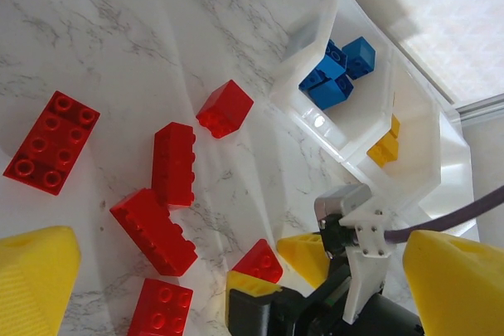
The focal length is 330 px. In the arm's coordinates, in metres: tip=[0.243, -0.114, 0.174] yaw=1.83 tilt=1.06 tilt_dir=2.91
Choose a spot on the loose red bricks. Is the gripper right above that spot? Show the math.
Loose red bricks: pixel (172, 164)
Going straight down, the gripper lands at: (83, 254)
Error right in the picture ≈ 0.043 m
Error up in the picture ≈ 0.064 m
Picture right, in the arm's axes = (cos(yaw), sin(yaw)) = (cos(1.83), sin(1.83)) = (-0.256, 0.967)
Picture up, in the arm's axes = (-sin(yaw), cos(yaw)) = (-0.967, -0.256)
Move = error right × picture right + error up × picture up = 0.043 × (-0.256, 0.967) + 0.064 × (-0.967, -0.256) = (-0.073, 0.025) m
Target = tip + move = (0.243, -0.114) + (-0.073, 0.025) = (0.170, -0.089) m
Length of the move = √((-0.073)² + 0.025²) = 0.077 m
Lined up (within 0.02 m)? 0.077 ≥ 0.02, so no
